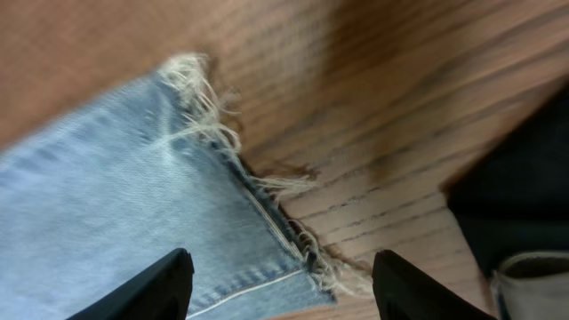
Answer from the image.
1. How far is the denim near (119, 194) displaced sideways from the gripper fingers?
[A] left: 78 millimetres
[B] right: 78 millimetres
[A]
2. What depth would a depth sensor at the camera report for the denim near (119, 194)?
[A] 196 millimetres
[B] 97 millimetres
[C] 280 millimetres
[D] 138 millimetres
[D]
